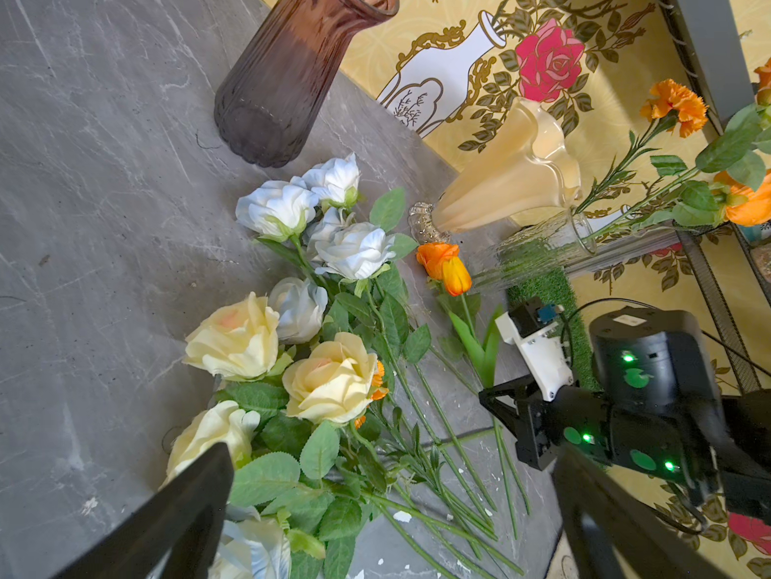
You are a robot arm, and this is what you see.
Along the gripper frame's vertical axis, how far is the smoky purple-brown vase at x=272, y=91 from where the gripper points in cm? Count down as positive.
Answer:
-9.4
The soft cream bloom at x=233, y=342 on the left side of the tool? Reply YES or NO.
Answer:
YES.
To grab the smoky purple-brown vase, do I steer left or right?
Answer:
left
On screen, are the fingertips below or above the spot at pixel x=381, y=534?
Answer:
Above.
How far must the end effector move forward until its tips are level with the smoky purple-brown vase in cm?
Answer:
30.3
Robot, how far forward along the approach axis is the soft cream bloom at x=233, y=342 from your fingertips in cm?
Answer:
12.7
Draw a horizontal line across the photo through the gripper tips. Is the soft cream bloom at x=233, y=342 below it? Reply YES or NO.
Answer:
NO.
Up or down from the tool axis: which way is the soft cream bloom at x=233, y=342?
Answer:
down
